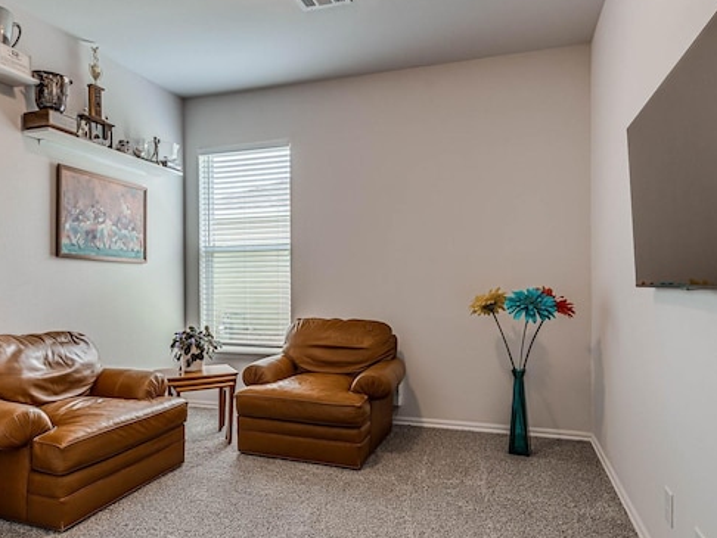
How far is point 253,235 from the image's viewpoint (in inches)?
179

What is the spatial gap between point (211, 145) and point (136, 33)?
129 centimetres

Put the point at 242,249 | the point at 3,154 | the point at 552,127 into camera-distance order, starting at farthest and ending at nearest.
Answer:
the point at 242,249, the point at 552,127, the point at 3,154

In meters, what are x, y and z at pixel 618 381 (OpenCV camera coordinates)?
(1.46, 0.63, 2.75)

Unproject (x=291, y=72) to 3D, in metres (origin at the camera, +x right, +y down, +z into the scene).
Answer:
(-0.57, -1.65, 4.16)

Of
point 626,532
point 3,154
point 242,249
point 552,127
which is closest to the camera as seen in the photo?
point 626,532

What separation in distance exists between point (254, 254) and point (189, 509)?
2499mm

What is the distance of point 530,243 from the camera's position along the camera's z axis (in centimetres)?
382

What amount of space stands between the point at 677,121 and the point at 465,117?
2530 millimetres

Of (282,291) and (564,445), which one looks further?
(282,291)

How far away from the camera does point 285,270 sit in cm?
444

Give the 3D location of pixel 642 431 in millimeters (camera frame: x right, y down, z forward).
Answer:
(1295, 743, 2235)

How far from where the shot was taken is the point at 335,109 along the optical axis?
14.1 ft

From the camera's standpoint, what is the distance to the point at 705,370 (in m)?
1.54

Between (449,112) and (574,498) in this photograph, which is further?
(449,112)

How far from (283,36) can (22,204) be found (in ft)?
6.85

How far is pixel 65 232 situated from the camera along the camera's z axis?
3353 millimetres

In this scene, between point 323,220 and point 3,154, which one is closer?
point 3,154

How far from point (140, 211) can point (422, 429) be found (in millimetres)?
2949

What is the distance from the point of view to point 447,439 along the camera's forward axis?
3.61m

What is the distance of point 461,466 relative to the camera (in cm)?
308

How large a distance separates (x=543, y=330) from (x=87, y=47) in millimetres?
4004

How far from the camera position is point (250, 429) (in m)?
3.21
